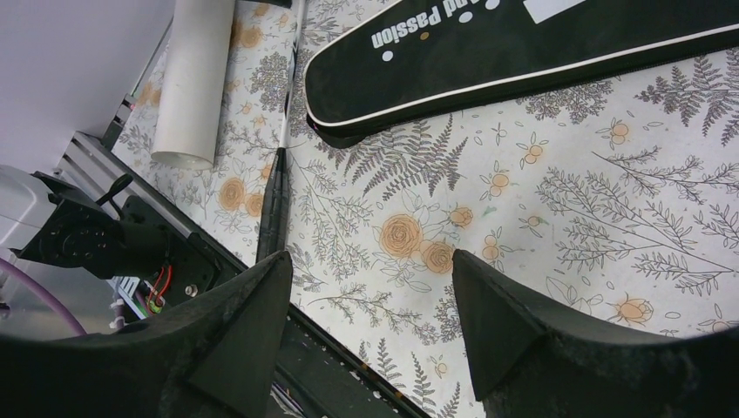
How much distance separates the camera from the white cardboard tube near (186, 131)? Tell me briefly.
Measured from the camera, the white cardboard tube near (186, 131) is 410mm away.

